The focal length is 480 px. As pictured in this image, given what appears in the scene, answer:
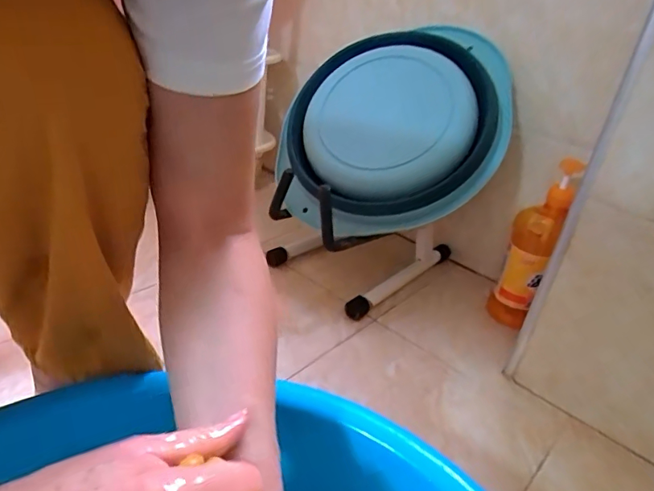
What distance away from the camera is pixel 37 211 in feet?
0.851

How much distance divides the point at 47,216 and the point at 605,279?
571mm

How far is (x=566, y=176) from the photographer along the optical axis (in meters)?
0.691

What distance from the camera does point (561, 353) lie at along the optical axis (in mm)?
637

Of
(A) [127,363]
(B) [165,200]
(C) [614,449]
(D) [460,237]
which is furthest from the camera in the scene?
(D) [460,237]

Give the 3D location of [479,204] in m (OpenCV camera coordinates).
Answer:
(0.283, -0.077, 0.888)

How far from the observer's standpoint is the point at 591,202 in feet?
1.785

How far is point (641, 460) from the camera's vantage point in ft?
1.923

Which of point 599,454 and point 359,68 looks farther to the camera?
point 359,68

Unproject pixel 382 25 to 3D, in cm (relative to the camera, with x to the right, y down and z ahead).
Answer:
(11.0, -43.7, 94.6)

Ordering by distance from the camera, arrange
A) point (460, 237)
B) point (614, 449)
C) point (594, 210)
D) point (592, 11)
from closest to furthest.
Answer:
1. point (594, 210)
2. point (614, 449)
3. point (592, 11)
4. point (460, 237)

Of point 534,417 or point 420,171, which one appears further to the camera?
point 420,171

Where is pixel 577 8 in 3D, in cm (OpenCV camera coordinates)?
(35.6, -33.7, 67.9)

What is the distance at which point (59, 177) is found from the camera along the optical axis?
0.793 ft

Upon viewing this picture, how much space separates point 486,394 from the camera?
2.125ft

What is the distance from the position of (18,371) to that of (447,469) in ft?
1.739

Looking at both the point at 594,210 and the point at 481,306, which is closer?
the point at 594,210

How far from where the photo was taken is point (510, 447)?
57.3 centimetres

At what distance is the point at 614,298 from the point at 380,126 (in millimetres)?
407

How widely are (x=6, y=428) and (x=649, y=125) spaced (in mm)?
620

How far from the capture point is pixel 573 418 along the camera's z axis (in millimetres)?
626

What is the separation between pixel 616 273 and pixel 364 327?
35.6cm

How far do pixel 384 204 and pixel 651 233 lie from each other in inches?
12.99
